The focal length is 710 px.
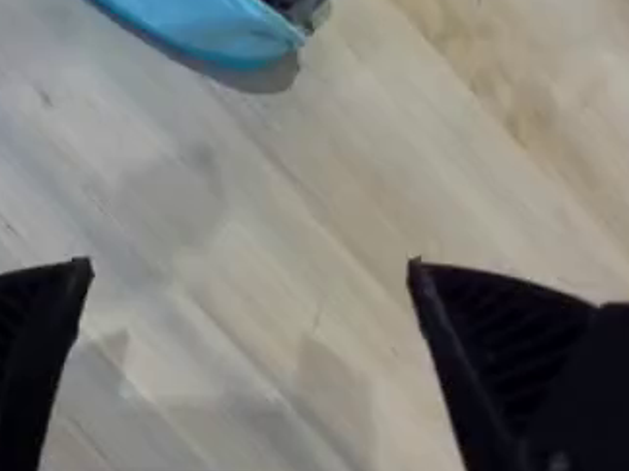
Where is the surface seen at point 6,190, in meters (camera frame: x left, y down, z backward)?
(0.170, -0.025, -0.377)

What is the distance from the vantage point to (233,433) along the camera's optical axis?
0.40 metres

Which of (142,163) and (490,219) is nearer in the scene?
(142,163)

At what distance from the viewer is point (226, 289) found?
40.7 cm

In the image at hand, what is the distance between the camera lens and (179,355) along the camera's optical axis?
39.5 centimetres

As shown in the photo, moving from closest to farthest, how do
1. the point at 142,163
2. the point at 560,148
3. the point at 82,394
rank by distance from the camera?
the point at 82,394
the point at 142,163
the point at 560,148

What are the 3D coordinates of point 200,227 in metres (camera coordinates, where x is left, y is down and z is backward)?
(0.066, -0.005, -0.408)

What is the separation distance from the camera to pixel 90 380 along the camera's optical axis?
379 millimetres

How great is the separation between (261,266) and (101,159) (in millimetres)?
111

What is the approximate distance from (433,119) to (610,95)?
134 mm

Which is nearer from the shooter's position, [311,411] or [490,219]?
[311,411]

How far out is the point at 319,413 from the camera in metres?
0.41

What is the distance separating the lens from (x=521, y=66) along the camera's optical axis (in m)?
0.49

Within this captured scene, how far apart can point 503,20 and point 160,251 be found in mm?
278

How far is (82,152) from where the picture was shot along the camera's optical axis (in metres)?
0.39

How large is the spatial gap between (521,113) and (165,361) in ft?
0.92

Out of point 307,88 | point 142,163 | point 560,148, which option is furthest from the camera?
point 560,148

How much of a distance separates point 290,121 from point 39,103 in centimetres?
14.7

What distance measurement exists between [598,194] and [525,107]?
0.08 m

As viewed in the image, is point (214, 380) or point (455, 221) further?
point (455, 221)

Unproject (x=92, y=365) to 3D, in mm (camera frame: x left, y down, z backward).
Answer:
(121, 71, -380)

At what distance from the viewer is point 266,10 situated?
0.34 m

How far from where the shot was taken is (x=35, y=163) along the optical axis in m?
0.38
